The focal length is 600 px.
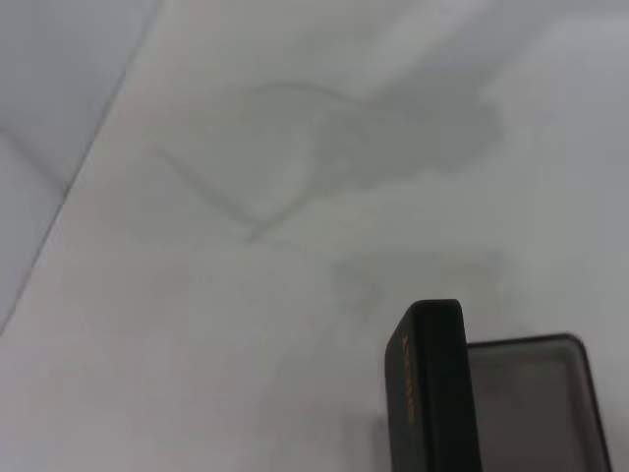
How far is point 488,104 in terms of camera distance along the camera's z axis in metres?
0.43

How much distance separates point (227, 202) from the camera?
43.5cm

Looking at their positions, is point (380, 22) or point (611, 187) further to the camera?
point (380, 22)

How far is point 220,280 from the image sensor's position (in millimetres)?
401

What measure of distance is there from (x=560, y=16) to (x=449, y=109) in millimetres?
115

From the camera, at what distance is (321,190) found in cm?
42.0

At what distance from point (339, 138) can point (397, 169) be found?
0.05 meters

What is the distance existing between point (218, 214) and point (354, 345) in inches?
5.66

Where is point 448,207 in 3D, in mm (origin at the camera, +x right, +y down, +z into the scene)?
(92, -20, 393)

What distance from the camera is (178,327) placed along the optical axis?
1.276 ft

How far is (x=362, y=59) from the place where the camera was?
1.553 ft

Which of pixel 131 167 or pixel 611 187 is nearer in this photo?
pixel 611 187

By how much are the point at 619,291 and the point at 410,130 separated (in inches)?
6.89

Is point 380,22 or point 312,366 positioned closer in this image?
point 312,366

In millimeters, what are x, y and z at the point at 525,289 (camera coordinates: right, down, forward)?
(124, 29, 343)

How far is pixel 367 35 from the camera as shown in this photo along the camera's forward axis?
0.48 m

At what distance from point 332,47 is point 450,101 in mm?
114

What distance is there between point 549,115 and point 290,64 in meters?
0.20

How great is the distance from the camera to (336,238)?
39.9 cm

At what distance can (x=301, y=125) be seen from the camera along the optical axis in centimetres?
45.4

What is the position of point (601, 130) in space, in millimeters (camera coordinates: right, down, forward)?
(191, -71, 394)
